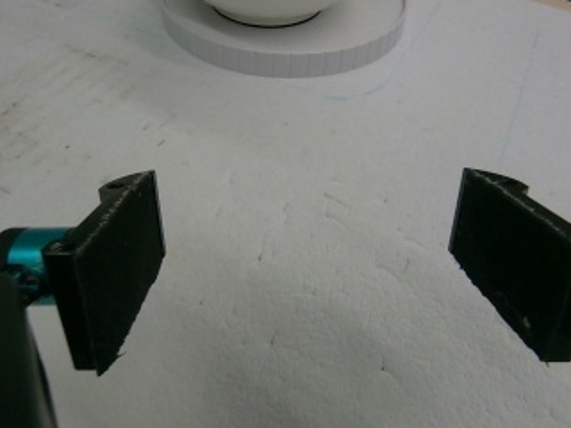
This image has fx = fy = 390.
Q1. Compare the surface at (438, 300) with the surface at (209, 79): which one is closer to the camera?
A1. the surface at (438, 300)

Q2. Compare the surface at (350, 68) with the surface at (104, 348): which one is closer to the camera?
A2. the surface at (104, 348)

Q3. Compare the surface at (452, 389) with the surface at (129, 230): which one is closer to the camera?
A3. the surface at (129, 230)

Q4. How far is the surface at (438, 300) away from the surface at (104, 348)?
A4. about 112 millimetres

